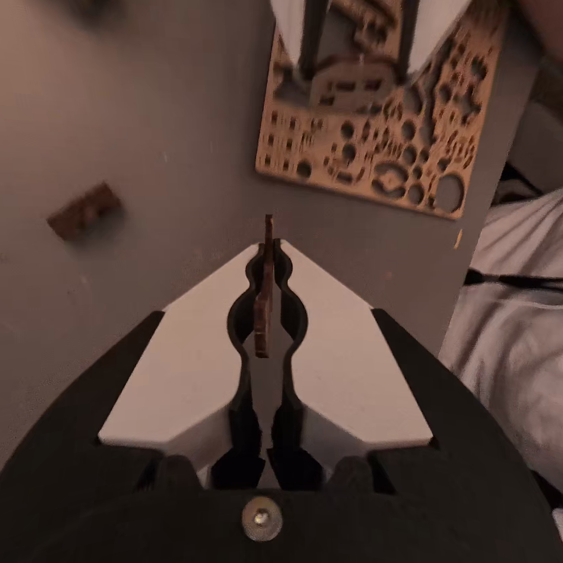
At what distance from the camera does the pale slotted wooden plate @ (350, 84) appear? I need it in millimetres. No need to be exact. Don't use digits.
=> Eighty millimetres
How long would a straight line from the pale slotted wooden plate @ (350, 84) to the grey table @ (15, 131) be? I need it in millimetres. No need to be exact. Don't use digits.
=> One hundred fifty-five millimetres
How much distance separates the camera from the punched-out plywood sheet @ (374, 140)? I need it in millimetres. No need to be exact. Don't use digits.
=> Two hundred thirty-four millimetres
Camera-to-surface at (279, 409) range? I need it in millimetres. No need to be exact. Don't use digits.
=> Two hundred forty-two millimetres
distance camera the thin dark wooden strip @ (265, 292)
I need it in millimetres. No need to be exact. Don't use digits.
=> One hundred twenty-four millimetres
Is the grey table @ (15, 131) in excess of 300 millimetres from the lens? Return a boolean.
=> False
